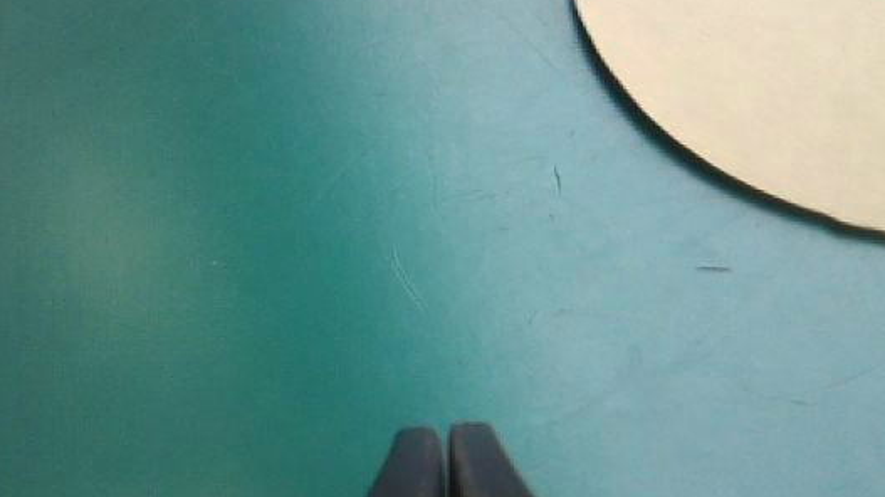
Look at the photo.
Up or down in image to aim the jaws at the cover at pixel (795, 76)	up
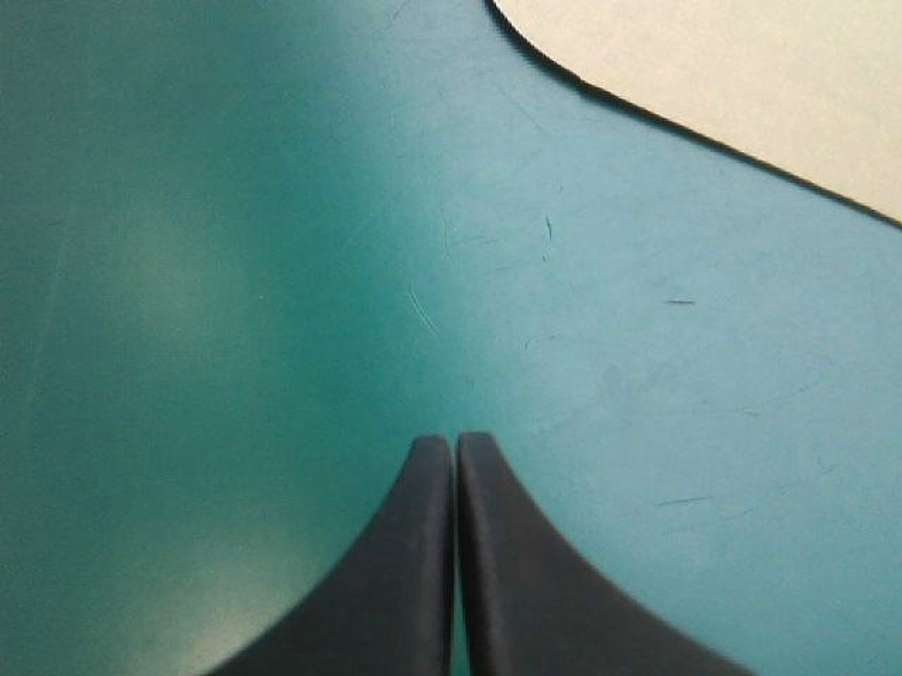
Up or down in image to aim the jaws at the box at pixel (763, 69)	up
